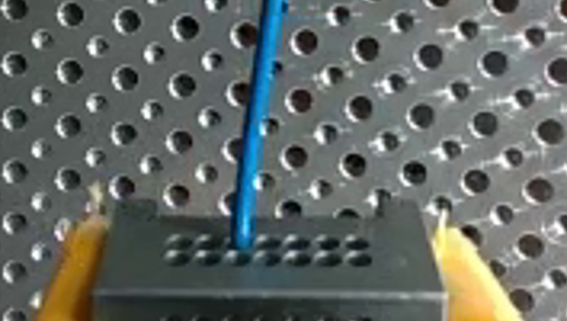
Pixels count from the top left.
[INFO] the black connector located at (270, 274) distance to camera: 11 cm.
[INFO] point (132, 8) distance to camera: 32 cm.
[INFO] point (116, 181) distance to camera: 34 cm.
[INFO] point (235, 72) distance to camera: 32 cm.
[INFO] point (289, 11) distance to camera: 31 cm.
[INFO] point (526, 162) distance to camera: 31 cm.
